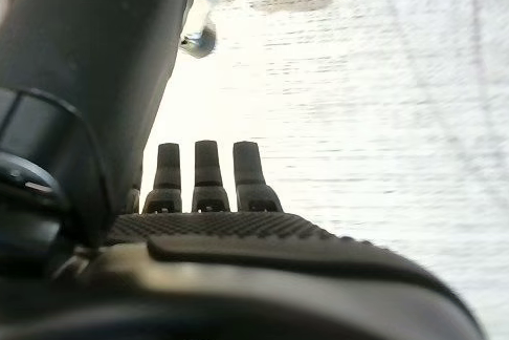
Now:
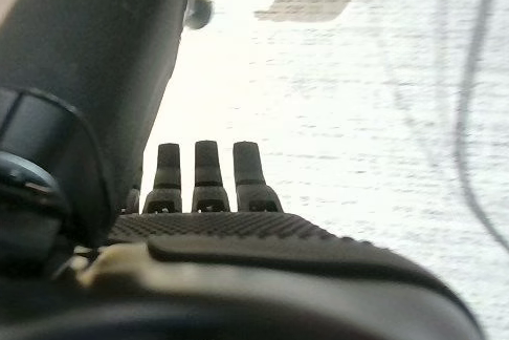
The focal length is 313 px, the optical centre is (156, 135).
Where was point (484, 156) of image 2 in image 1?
[508, 167]
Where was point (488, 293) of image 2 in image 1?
out of view
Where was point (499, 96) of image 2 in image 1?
out of view
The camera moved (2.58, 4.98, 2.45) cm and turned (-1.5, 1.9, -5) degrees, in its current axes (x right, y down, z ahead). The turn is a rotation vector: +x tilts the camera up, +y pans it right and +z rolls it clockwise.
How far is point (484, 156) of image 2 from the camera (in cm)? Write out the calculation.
In image 1: (508, 167)
Lens distortion: small
With the camera's turn undone = (508, 167) rotated by (1.5, -1.9, 5) degrees = (481, 187)
Parallax in y = 187 - 156 = 31 px
Pixels from centre = 187 - 135 = 52 px
Depth = (focal length * move down - pixels from centre * move ahead) / parallax = (313 * 4.98 - 52 * 2.45) / 31 = (1558.74 - 127.4) / 31 = 1431.34 / 31 = 46.2 cm
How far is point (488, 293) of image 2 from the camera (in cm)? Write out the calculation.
In image 1: out of view, so can't triangulate
Depth by eye ≈ 46.9 cm
